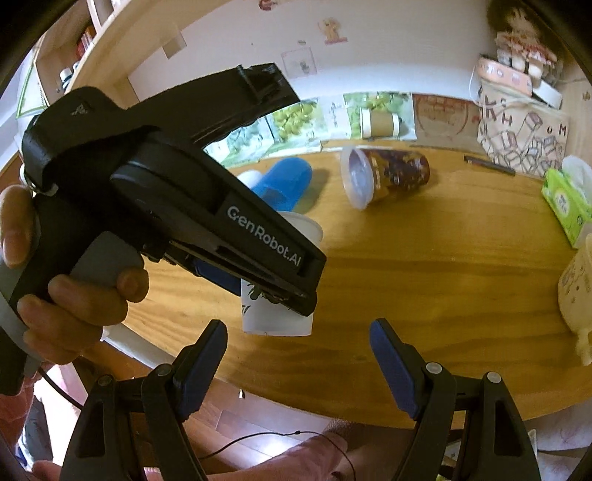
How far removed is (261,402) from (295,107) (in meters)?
1.04

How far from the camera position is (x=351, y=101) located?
40.7cm

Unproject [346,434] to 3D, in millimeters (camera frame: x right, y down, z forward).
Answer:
(174, 643, 653)

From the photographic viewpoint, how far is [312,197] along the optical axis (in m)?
0.35

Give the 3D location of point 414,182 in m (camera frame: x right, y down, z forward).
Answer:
(0.154, -0.105, 0.265)

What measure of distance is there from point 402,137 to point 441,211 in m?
0.25

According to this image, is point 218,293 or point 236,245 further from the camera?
point 218,293

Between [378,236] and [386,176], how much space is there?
75 mm

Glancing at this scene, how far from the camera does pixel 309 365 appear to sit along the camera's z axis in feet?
0.64

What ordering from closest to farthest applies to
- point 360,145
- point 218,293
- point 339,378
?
point 339,378
point 218,293
point 360,145

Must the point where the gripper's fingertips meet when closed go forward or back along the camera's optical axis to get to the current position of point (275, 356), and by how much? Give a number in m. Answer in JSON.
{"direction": "forward", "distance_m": 0.079}

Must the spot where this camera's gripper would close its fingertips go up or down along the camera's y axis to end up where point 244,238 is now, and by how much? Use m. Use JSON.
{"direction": "up", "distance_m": 0.043}

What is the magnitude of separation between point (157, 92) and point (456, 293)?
0.86 meters

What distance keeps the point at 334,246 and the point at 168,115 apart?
23.8 cm

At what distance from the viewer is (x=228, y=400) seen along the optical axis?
0.85m

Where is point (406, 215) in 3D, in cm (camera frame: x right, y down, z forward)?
(14.0, -6.0, 27.1)

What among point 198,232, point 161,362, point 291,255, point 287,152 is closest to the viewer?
point 198,232

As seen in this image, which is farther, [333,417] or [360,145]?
[360,145]

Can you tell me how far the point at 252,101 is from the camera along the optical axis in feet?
0.26

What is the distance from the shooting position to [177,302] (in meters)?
0.29

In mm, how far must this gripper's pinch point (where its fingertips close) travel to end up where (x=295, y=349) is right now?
92

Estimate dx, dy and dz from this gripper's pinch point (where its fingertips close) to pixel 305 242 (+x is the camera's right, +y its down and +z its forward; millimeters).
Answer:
(1, -43, -47)

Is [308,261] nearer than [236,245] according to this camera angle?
No

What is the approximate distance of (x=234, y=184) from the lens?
0.06m

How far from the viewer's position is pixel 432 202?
273mm

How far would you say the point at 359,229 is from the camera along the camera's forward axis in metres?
0.28

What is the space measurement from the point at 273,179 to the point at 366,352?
249 millimetres
